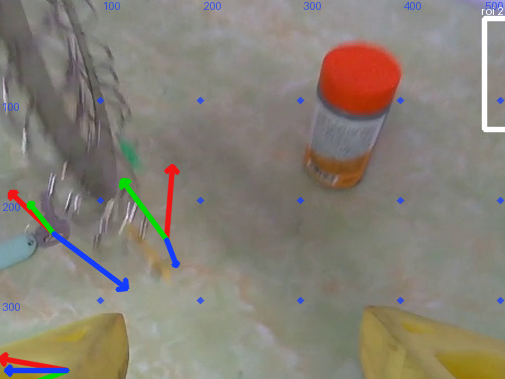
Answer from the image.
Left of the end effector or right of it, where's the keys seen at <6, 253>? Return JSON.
{"estimate": "left"}
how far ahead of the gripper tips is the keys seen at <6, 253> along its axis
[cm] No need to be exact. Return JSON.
{"estimate_cm": 19}
